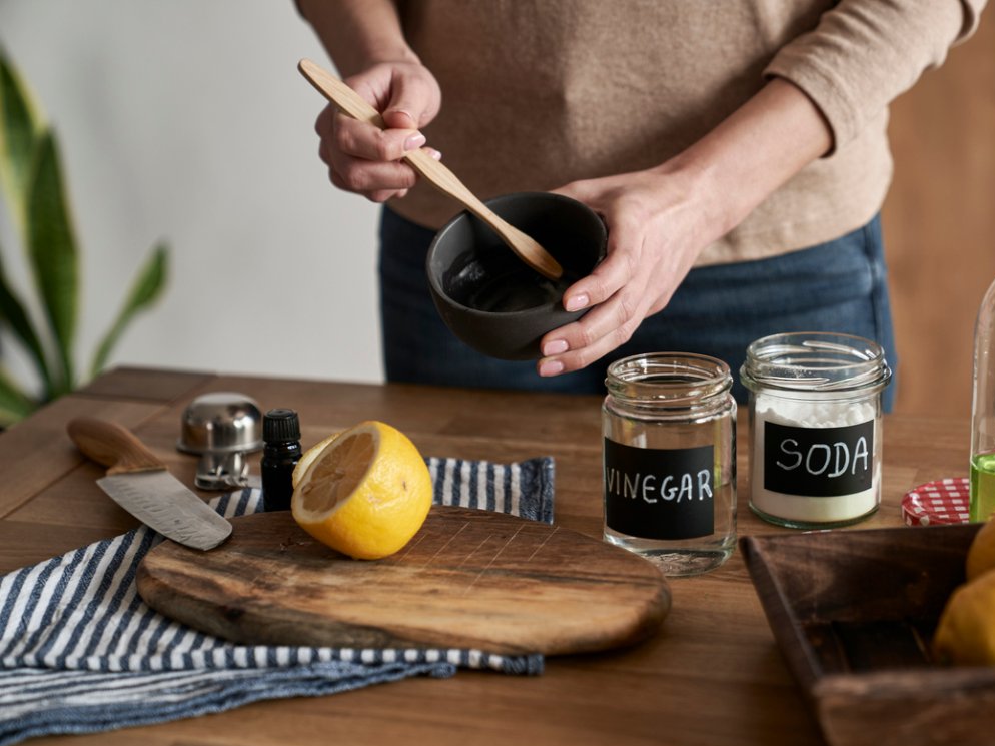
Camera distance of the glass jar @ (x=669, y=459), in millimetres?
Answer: The camera is 1068 mm from the glass jar @ (x=669, y=459).
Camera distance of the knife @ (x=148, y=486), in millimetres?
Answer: The camera is 1196 mm from the knife @ (x=148, y=486).
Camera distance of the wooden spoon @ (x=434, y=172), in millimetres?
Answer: The camera is 1124 mm from the wooden spoon @ (x=434, y=172).
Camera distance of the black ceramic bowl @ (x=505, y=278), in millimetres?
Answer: The camera is 1152 mm from the black ceramic bowl @ (x=505, y=278).
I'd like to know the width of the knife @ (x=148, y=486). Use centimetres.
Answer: 3.5 cm
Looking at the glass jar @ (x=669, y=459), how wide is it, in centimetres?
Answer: My estimate is 7.0 cm.
